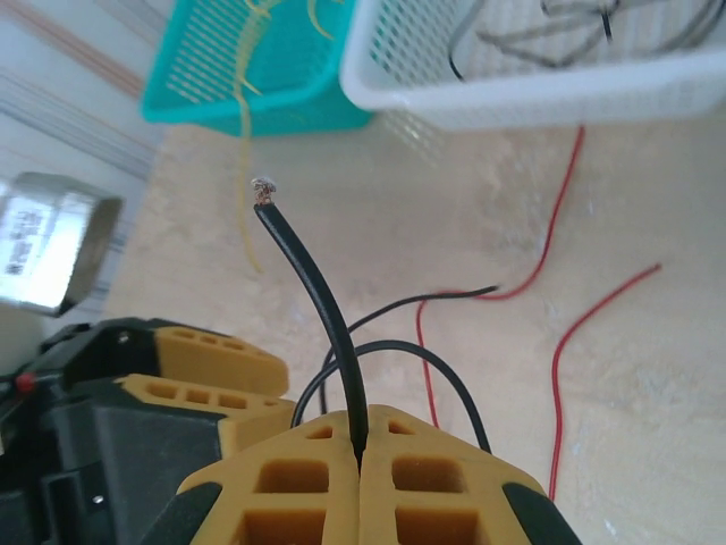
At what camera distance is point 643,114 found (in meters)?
0.29

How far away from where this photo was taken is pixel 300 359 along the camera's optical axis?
40.6cm

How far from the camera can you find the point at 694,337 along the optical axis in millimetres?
261

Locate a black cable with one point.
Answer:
[306, 273]

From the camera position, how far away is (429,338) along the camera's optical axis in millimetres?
347

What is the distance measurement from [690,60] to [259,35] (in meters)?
0.49

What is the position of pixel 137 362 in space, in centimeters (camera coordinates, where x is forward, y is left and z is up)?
(20.0, 10.0, -4.2)

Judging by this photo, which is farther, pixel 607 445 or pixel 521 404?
pixel 521 404

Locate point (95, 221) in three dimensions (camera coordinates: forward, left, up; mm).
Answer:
(149, 89, 16)

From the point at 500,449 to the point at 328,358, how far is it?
0.16 meters

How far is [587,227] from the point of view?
12.14 inches

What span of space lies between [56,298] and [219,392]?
6.0cm

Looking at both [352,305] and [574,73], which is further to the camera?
[352,305]

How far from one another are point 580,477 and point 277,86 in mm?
482

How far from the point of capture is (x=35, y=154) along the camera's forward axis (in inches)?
22.37

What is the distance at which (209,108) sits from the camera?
40.0 centimetres

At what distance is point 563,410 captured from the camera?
286 millimetres

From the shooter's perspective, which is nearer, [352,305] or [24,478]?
[24,478]
